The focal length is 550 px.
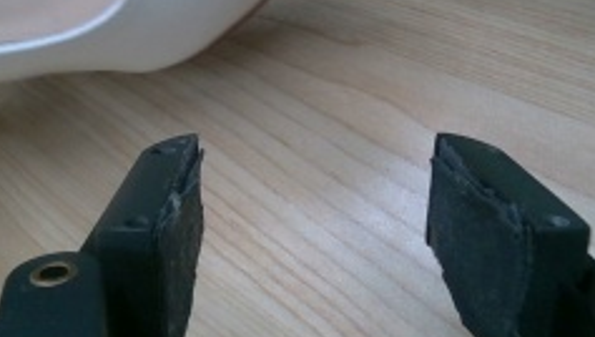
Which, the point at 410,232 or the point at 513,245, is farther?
the point at 410,232

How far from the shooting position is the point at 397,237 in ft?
0.49

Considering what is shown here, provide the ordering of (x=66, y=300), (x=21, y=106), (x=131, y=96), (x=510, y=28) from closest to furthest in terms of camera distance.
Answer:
1. (x=66, y=300)
2. (x=510, y=28)
3. (x=131, y=96)
4. (x=21, y=106)

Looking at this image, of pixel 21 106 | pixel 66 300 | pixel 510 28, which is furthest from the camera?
pixel 21 106

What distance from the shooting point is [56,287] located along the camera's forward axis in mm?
63

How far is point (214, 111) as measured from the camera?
7.60 inches

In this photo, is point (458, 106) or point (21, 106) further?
point (21, 106)

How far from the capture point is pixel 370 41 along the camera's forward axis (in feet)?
0.60

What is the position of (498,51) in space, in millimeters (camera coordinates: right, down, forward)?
(60, -35, 166)

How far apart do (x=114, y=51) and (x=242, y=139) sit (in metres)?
0.05

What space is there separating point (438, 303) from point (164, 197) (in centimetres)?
8.7

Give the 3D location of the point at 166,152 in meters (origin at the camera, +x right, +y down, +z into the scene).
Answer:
(-0.022, -0.003, 0.091)

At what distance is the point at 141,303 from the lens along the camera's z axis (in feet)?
0.23

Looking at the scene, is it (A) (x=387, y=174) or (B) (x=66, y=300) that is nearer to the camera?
(B) (x=66, y=300)

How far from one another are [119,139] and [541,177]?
143mm

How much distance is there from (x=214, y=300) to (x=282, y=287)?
0.02 metres

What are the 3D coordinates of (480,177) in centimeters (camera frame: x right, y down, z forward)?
(2.8, 0.1, 8.4)

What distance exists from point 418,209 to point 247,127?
0.214 ft

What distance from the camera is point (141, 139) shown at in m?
0.20

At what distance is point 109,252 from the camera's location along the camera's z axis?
0.220ft

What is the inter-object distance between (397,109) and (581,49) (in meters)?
0.05

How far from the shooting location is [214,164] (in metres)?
0.18

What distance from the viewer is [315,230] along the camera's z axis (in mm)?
159
